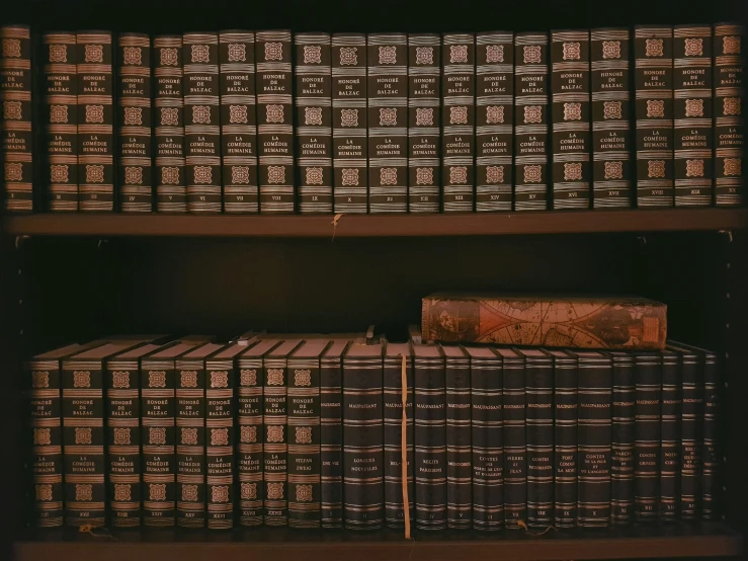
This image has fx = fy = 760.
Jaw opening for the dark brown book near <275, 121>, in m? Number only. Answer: 0.039
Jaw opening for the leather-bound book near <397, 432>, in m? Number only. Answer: 0.030
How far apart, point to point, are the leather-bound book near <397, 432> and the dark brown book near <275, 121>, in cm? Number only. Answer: 37.7
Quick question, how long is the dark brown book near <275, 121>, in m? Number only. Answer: 0.203
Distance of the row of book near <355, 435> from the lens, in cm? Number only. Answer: 86.0
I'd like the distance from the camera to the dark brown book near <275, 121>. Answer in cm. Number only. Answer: 86.0
